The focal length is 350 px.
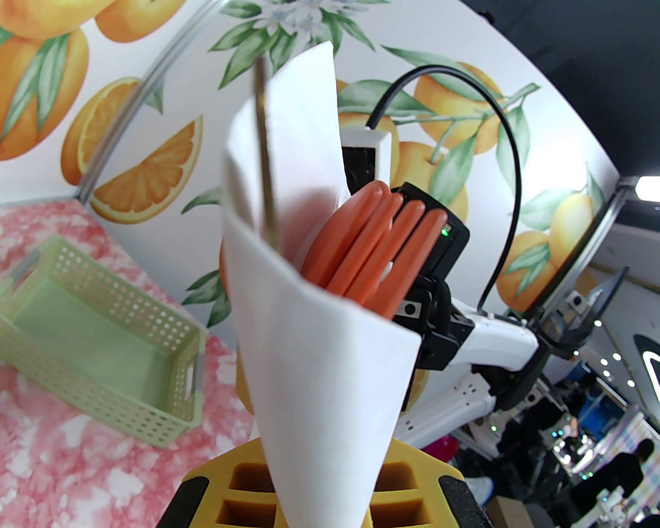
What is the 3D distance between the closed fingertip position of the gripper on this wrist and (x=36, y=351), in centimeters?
34.4

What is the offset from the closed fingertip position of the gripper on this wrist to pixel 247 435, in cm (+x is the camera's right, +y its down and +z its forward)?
(-11.5, 23.1, 41.6)

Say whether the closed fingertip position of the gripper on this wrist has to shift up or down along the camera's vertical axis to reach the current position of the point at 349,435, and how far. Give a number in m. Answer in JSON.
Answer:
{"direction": "up", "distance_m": 0.024}

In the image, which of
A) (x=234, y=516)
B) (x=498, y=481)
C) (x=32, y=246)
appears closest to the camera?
(x=234, y=516)

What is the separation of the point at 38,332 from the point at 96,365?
10.0 centimetres

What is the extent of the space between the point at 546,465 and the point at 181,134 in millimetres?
3749

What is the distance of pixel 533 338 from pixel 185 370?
48.9 cm

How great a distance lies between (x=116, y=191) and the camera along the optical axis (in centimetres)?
70.3

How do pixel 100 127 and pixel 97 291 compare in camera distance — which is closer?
pixel 97 291

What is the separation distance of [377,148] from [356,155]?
0.034 feet

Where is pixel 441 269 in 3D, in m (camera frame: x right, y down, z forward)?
(0.091, 0.003, 0.255)

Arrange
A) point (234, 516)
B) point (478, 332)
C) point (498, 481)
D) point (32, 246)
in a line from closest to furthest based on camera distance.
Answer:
1. point (234, 516)
2. point (478, 332)
3. point (32, 246)
4. point (498, 481)

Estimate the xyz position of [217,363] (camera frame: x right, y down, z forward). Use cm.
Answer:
(-19.4, 18.4, 61.3)

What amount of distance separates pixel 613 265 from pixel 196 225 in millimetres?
4409

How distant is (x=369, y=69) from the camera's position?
0.617 meters

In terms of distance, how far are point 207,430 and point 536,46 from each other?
3.797 metres

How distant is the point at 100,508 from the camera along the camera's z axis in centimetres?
22.8

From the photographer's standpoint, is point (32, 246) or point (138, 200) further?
point (138, 200)

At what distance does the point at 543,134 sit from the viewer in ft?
1.997

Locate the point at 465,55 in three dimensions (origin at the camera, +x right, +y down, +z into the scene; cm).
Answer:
(30.9, -44.9, 59.0)

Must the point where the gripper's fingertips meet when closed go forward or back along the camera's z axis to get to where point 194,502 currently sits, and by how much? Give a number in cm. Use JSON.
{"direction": "back", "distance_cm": 4.0}

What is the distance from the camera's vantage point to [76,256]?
0.422 meters

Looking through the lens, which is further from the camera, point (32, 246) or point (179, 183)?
point (179, 183)

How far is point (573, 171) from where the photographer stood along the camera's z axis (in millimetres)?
617

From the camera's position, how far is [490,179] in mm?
643

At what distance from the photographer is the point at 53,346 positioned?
1.134ft

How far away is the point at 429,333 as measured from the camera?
261 mm
